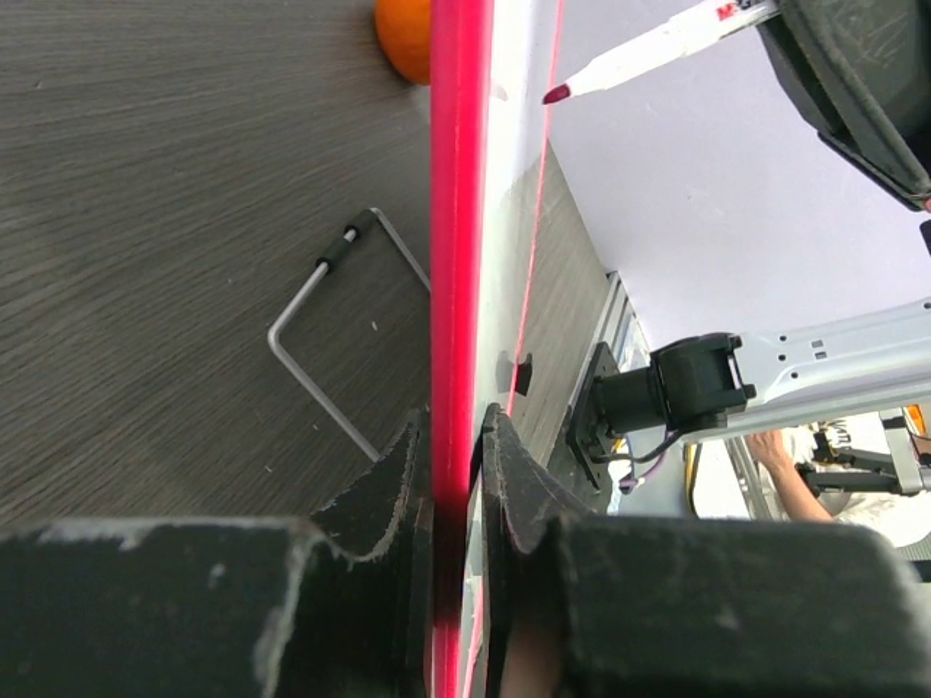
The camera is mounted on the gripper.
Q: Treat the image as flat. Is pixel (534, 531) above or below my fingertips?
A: In the image, pixel (534, 531) is below the fingertips.
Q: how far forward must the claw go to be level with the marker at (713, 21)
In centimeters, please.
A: Roughly 6.3cm.
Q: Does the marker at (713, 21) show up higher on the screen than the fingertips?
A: Yes.
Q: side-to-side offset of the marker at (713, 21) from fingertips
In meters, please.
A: Best guess: 0.062m right.
